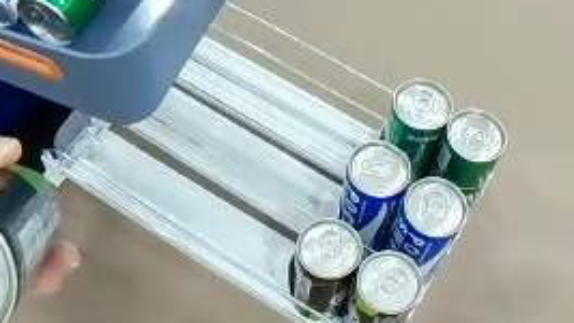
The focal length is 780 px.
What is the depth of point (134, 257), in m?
0.730
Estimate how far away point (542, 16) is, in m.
0.881
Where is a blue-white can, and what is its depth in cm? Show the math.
Pixel: (379, 166)
Edge pixels: (344, 178), (396, 203)
Apparent span = sqrt((396 - 344)**2 + (203 - 178)**2) = 58 px
Actual span ~ 4.6 cm
Depth = focal length * actual span / apparent span = 780 * 4.6 / 58 = 61.9 cm
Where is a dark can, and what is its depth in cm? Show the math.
Pixel: (327, 257)
Edge pixels: (295, 254), (353, 275)
Apparent span = sqrt((353 - 295)**2 + (275 - 254)**2) = 62 px
Actual span ~ 4.9 cm
Depth = focal length * actual span / apparent span = 780 * 4.9 / 62 = 61.6 cm
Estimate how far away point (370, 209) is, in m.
0.632
